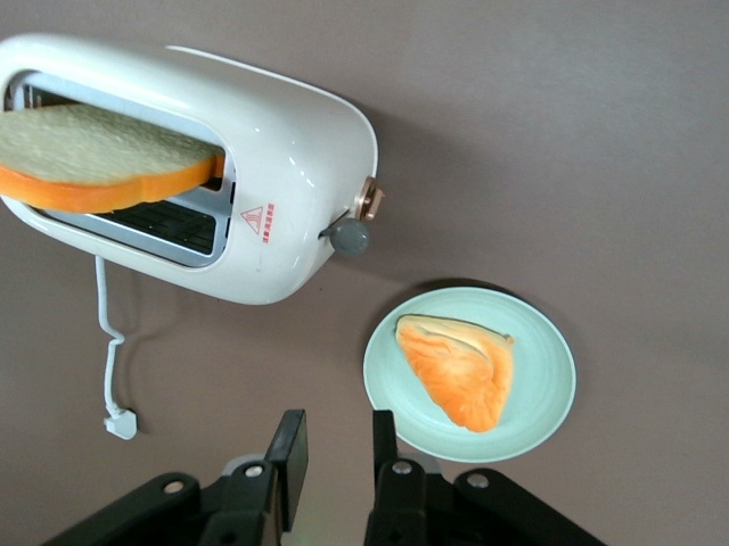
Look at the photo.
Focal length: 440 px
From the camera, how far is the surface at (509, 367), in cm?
~40.7 cm.
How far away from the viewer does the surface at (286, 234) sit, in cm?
~25.0 cm.
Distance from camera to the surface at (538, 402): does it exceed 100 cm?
No.
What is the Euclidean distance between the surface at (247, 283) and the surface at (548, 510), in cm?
~21.3 cm.
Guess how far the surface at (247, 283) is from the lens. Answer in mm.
~267 mm.
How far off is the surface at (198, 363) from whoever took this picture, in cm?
~51.0 cm.
